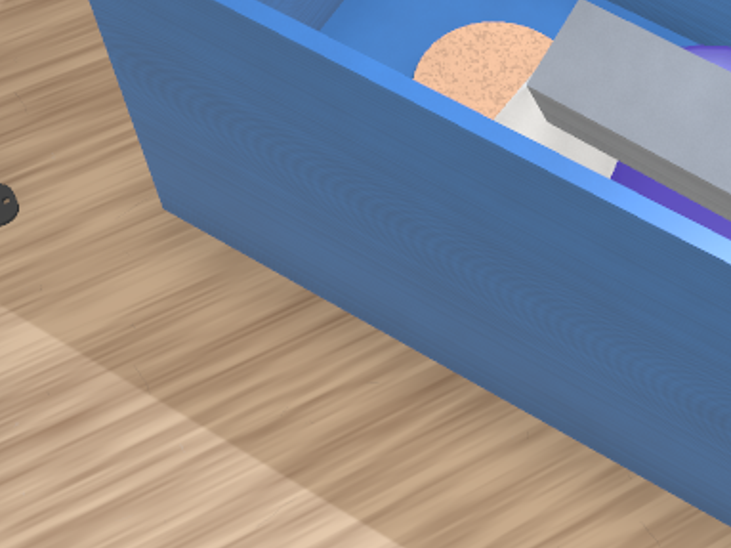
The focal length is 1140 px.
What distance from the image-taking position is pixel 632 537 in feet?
1.773

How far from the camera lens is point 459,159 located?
400 millimetres

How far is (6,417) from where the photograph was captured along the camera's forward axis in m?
0.572

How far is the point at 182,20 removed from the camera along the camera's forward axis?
43.0 centimetres

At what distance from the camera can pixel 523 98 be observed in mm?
527

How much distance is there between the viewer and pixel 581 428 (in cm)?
54.4

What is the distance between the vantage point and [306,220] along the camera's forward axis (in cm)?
52.2

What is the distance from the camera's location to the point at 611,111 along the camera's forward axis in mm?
450

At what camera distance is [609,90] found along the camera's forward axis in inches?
17.77
